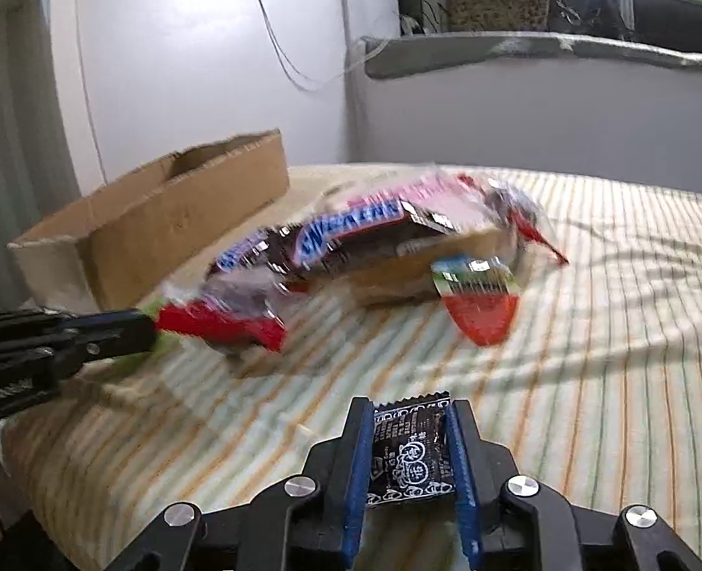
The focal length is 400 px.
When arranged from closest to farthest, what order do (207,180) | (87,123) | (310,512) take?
(310,512), (207,180), (87,123)

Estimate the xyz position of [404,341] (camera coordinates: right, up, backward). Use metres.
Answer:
(0.023, -0.024, -0.169)

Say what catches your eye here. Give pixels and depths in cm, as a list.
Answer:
- striped bed cover (692,353): 12.2 cm
- red-tipped packet (477,295): 16.5 cm
- small black packet (411,456): 9.8 cm

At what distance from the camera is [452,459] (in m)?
0.088

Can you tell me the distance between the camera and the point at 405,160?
869 millimetres

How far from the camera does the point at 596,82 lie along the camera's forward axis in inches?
22.70

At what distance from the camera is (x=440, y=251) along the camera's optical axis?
18.1 centimetres

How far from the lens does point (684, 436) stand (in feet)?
0.306

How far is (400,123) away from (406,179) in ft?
2.148

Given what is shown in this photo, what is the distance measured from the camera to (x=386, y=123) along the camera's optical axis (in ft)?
2.766

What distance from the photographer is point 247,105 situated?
0.593 metres

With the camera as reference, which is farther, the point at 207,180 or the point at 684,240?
the point at 207,180

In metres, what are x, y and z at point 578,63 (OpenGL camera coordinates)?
(0.412, 0.435, -0.576)

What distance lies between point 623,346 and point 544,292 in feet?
0.181

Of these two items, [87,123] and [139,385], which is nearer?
[139,385]

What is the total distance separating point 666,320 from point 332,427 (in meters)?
0.163

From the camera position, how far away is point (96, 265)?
0.688 feet

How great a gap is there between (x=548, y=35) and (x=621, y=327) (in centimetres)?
71.0
